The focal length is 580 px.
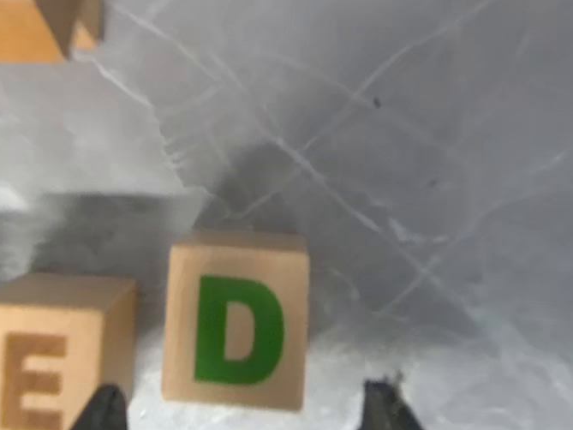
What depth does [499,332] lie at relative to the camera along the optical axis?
157 mm

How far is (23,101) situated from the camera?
147 millimetres

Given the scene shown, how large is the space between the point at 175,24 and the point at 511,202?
0.096 m

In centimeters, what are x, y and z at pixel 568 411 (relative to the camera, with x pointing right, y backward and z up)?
(6.7, -16.0, -4.2)

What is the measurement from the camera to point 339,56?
0.150 meters

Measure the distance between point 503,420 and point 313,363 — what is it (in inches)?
1.84

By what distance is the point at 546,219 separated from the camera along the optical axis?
15.6 centimetres

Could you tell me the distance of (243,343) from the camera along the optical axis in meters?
0.127

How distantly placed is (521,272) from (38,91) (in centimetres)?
13.2

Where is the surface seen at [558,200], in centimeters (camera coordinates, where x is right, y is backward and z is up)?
(6.7, -15.5, 0.5)

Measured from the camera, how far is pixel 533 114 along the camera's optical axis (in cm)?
15.3

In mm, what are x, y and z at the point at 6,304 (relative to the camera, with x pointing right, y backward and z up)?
(-60, -123, -17)

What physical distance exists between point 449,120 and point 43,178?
10.7 cm

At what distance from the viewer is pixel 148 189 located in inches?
5.92

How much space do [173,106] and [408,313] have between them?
0.252 ft

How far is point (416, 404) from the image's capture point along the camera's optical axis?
0.158 meters

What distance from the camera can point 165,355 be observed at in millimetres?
128
